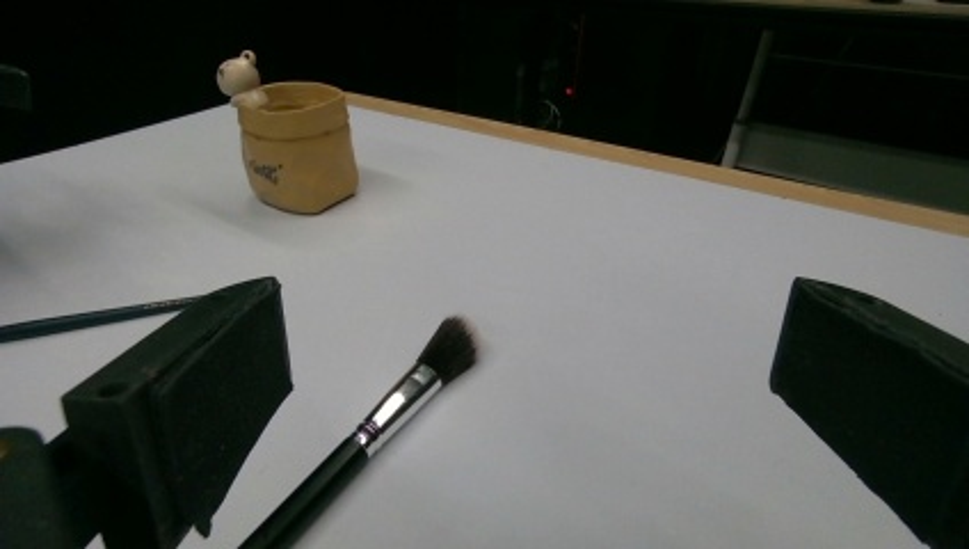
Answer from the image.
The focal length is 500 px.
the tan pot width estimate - 78mm
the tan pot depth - 335mm
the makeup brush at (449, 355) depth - 223mm
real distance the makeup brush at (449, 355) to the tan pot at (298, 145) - 199mm
